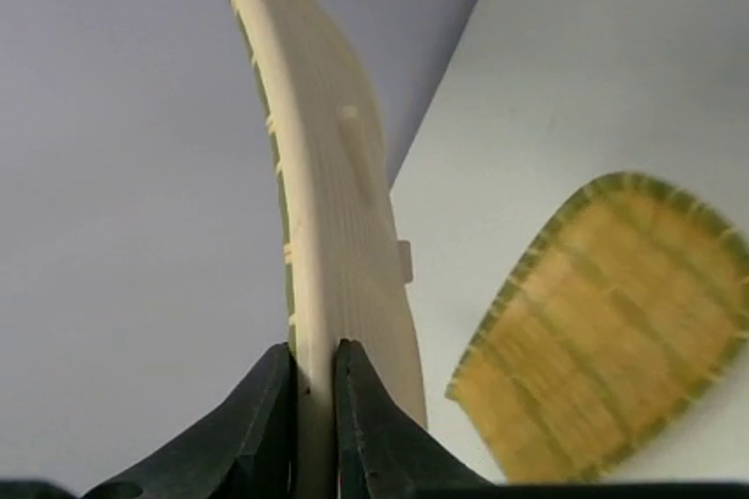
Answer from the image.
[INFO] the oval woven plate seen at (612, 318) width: 20.2 centimeters
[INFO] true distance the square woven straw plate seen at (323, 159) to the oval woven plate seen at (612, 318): 34.5 centimeters
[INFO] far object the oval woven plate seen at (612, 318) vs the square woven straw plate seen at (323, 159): the oval woven plate
